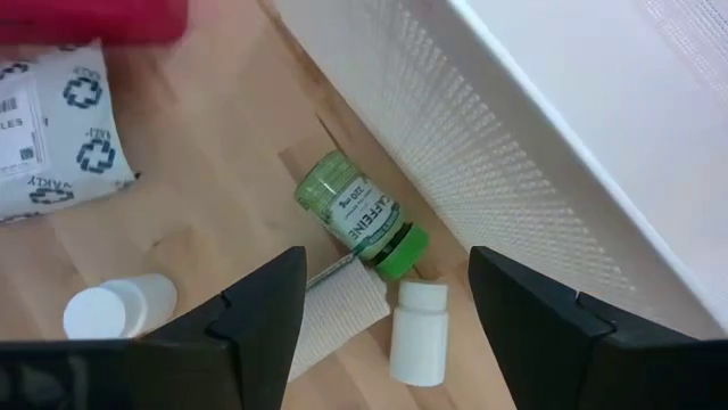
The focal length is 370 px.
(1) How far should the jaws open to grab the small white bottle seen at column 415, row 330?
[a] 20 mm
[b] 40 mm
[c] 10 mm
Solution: b
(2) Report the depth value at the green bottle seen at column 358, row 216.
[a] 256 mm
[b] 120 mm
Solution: a
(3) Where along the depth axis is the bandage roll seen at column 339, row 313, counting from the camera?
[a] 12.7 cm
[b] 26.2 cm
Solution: b
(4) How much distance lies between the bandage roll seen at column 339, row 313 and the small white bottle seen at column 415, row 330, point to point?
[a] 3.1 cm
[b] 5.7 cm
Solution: b
